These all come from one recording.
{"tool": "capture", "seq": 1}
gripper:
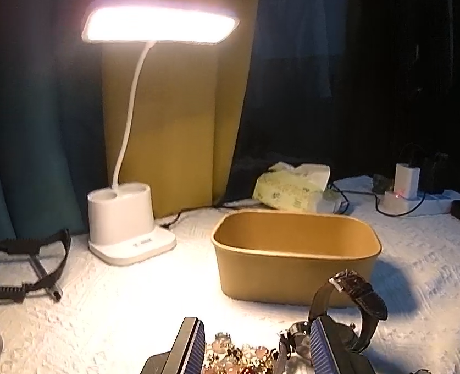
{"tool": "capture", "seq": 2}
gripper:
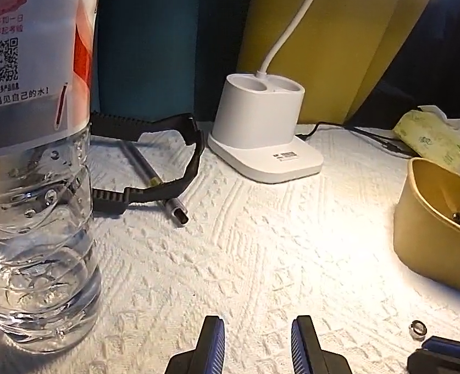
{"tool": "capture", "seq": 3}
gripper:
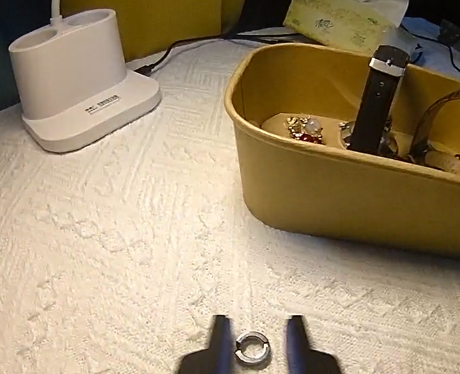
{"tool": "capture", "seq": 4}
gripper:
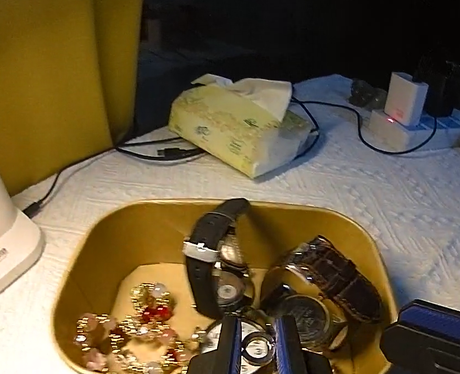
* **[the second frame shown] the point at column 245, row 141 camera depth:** 321mm
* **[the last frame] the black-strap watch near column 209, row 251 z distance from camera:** 149mm
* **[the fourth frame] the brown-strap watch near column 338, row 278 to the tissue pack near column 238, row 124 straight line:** 191mm
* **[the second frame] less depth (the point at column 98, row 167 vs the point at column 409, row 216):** the point at column 409, row 216
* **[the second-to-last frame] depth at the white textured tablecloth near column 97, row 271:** 144mm
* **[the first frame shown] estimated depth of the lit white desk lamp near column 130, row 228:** 425mm
